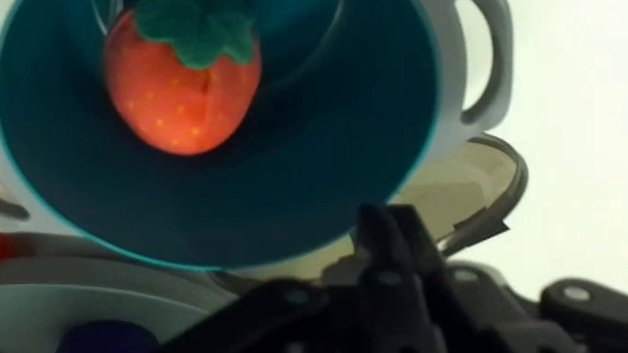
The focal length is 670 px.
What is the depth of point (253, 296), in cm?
12.0
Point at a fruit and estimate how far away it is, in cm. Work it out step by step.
Pixel: (183, 61)
Opposite edges: (109, 33), (252, 97)
Size in the image = √((252 - 109)² + (97 - 33)²) = 157 px
Actual size ≈ 4.8 cm
Distance from the camera = focal length × actual size / size in the image = 670 × 4.8 / 157 = 20.5 cm
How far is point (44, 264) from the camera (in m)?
0.269
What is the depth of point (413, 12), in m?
0.159
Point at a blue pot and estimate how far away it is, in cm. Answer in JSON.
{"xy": [260, 196], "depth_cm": 22.4}
